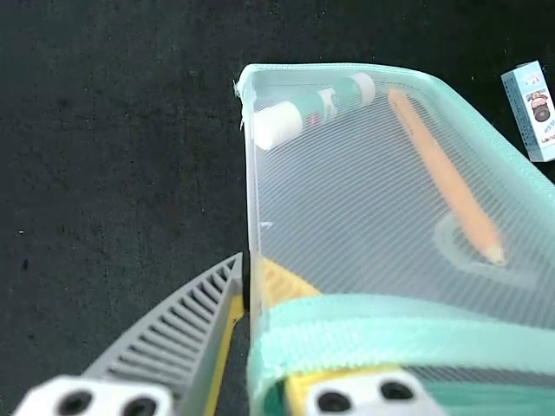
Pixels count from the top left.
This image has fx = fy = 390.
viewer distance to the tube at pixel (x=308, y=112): 24.8 cm.
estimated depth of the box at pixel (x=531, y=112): 24.1 cm.
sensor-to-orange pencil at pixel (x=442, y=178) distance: 21.0 cm.
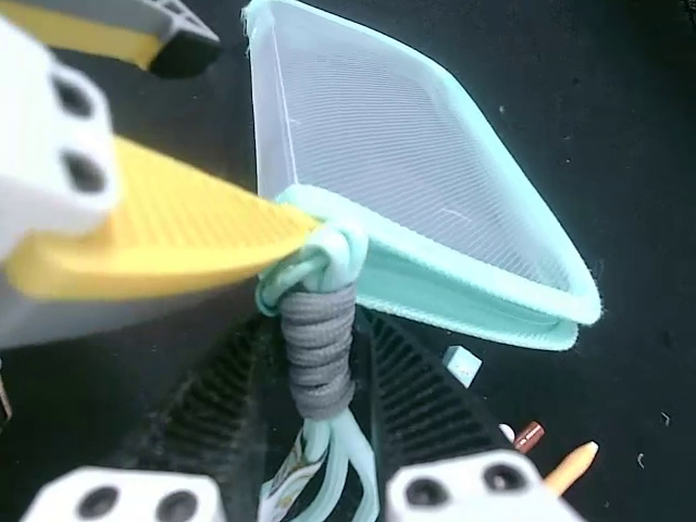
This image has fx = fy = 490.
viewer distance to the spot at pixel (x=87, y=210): 6.0 cm.
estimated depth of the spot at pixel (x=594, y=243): 32.6 cm.
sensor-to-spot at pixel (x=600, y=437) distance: 30.4 cm.
